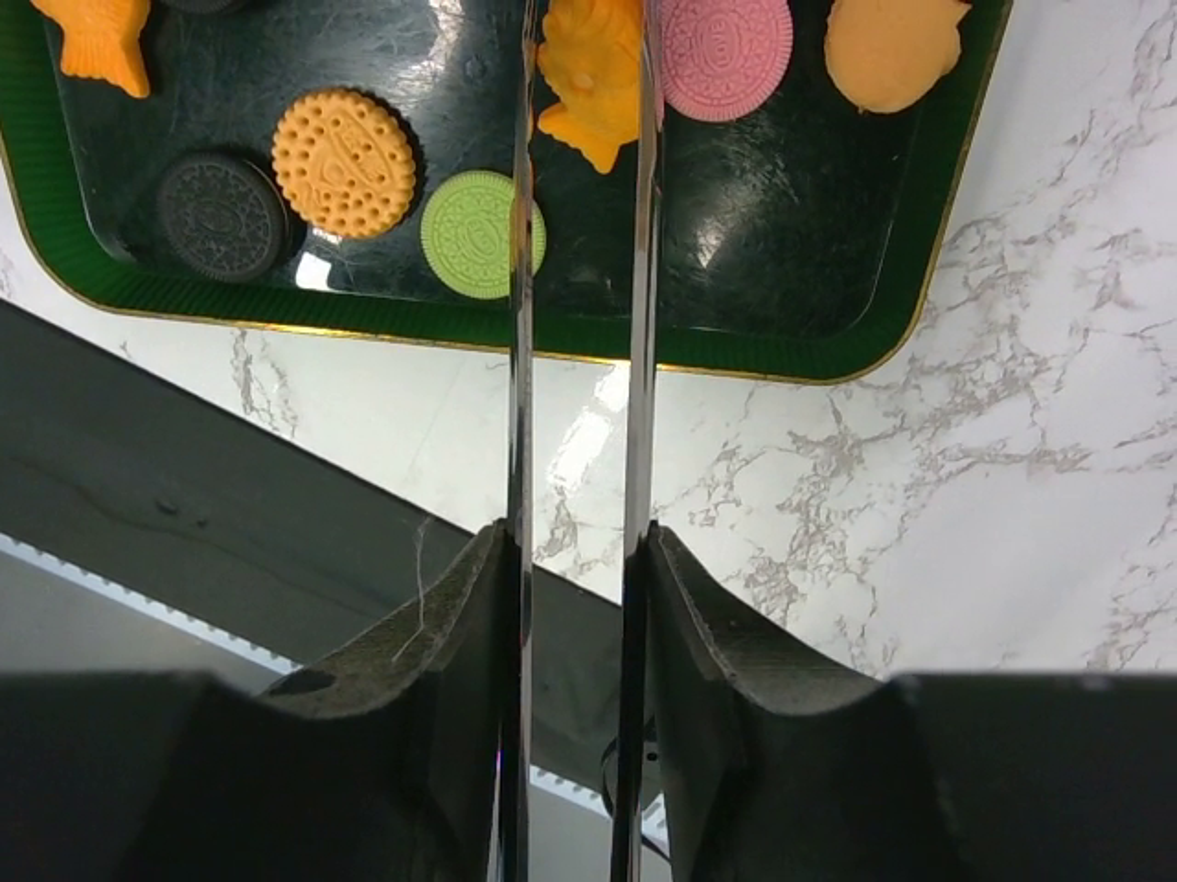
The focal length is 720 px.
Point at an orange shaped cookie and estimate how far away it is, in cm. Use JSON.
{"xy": [344, 166], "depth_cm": 24.2}
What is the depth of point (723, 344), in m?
0.268
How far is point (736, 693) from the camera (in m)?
0.065
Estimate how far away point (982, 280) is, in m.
0.259
